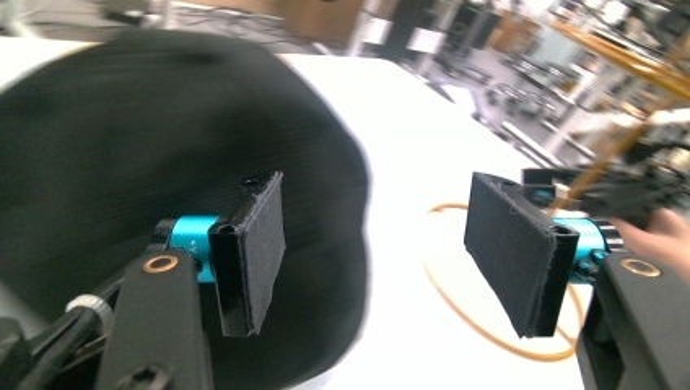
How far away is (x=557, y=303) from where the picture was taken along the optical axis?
0.241ft

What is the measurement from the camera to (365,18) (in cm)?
209.0

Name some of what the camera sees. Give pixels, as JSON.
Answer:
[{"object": "cap", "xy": [122, 163]}, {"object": "base ring", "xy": [502, 343]}]

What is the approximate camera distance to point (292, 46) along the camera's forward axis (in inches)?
91.41

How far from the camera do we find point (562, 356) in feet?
0.847

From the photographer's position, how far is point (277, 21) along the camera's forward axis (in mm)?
2575

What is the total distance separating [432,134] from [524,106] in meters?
3.146

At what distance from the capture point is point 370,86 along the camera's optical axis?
559 millimetres

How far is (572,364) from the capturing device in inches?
10.18

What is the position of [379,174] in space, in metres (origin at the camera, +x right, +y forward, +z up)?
(0.037, 0.374, 0.022)

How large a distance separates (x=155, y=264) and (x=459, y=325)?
232 mm

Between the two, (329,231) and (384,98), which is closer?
(329,231)

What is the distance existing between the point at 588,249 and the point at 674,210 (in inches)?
13.03

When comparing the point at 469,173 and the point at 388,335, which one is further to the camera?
the point at 469,173

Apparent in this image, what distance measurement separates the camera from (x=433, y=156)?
45.4 centimetres

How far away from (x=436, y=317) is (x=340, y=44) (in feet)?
8.291

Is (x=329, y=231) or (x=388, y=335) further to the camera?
(x=388, y=335)

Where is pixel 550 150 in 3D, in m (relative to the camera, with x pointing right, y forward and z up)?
(1.512, 2.583, 0.331)
